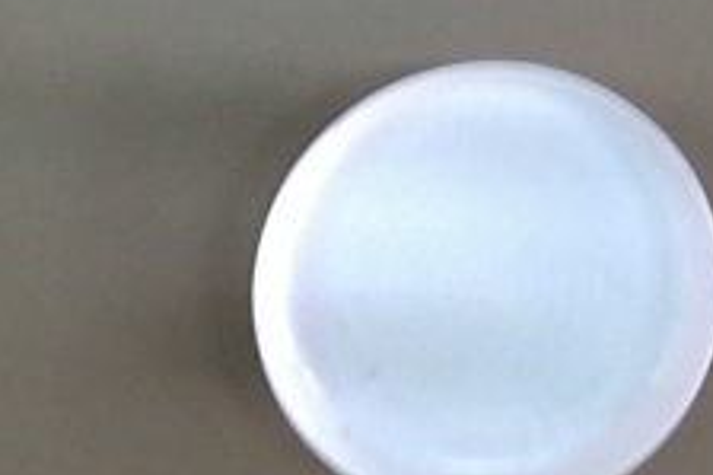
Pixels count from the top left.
To pick up the white plate, how wide is it across?
A: 0.60 m
B: 0.19 m
C: 1.07 m
D: 0.34 m
Answer: B: 0.19 m
how far away is the white plate from the camera in this shot
A: 0.28 m
B: 0.50 m
C: 0.16 m
D: 0.90 m
Answer: B: 0.50 m
